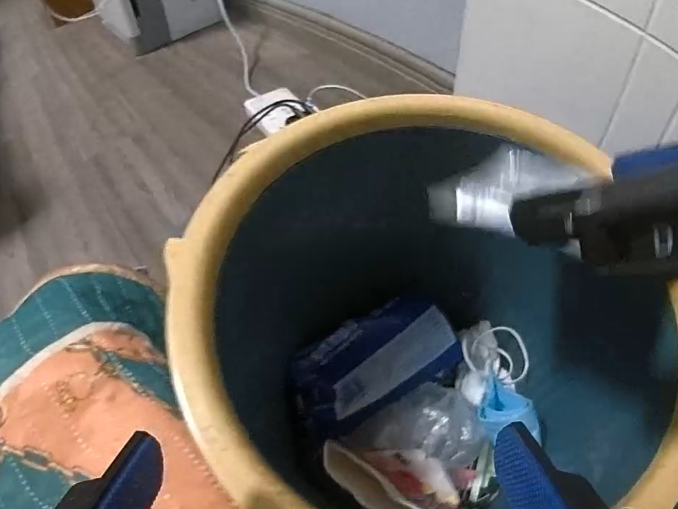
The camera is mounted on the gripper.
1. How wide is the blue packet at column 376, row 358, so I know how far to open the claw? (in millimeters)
roughly 71 mm
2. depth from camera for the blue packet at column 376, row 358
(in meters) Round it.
Looks like 0.34 m.
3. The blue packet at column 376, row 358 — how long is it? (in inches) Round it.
I'd guess 5 in.
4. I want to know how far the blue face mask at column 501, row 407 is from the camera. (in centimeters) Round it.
About 30 cm from the camera.
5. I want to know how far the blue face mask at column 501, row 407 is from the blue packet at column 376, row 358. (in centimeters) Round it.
10 cm or so.
